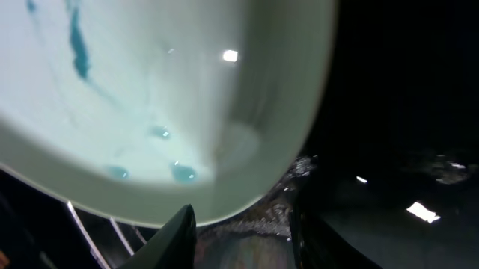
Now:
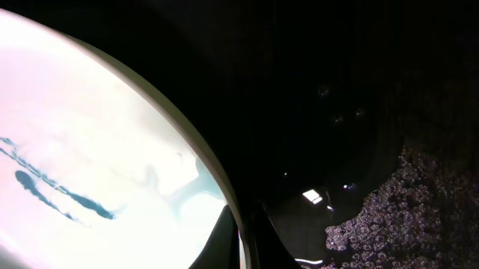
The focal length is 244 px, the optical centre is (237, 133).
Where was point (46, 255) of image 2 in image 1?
out of view
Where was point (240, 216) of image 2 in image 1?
on the gripper
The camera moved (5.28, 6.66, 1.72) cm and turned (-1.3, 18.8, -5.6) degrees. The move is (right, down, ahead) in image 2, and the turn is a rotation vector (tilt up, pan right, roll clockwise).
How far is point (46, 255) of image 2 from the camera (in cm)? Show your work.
In image 1: out of view, so can't triangulate
Estimated depth ≈ 14.6 cm
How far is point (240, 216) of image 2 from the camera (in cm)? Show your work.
In image 1: it moves with the camera, so can't triangulate
Estimated depth ≈ 8.0 cm
